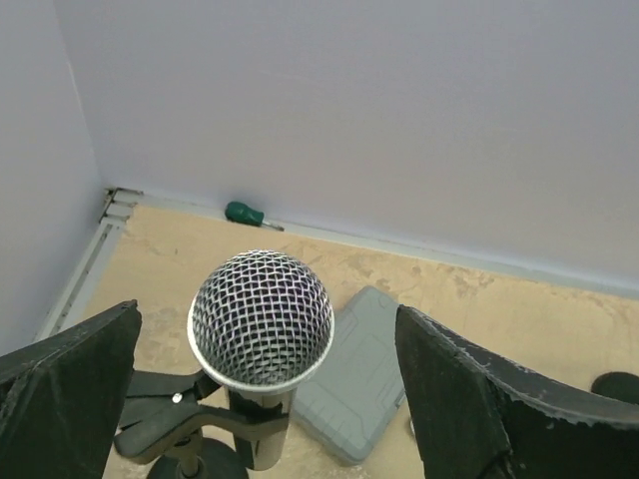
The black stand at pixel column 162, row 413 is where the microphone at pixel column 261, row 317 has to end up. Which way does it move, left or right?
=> Left.
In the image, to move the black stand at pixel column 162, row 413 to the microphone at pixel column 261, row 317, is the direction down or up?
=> Up.
